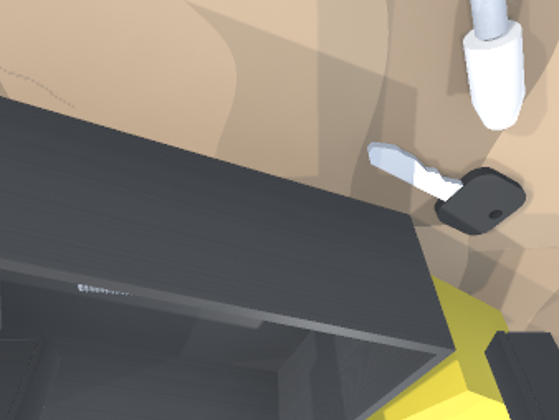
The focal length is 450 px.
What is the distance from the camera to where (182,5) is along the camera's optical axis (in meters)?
0.10

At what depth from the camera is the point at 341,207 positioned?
13.0 centimetres

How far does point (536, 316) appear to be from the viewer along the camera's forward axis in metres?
0.18

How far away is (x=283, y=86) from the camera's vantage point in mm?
110

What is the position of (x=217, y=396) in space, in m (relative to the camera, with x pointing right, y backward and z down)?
(-0.026, -0.186, 0.078)

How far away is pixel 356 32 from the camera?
101 millimetres

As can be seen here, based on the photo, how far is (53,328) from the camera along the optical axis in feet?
0.57

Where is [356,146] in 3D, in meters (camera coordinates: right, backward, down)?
(0.021, -0.123, -0.017)

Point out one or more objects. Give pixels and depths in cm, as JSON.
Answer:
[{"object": "tray", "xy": [162, 247], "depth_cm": 9.6}, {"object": "key", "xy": [460, 197], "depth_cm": 13.3}, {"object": "plug", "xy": [493, 32], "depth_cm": 9.4}, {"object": "block", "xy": [452, 389], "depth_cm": 13.5}]

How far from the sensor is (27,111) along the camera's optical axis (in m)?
0.11

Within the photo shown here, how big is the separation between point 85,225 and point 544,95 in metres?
0.11

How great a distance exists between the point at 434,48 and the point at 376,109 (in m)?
0.02

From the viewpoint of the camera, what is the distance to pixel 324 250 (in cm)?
11.5
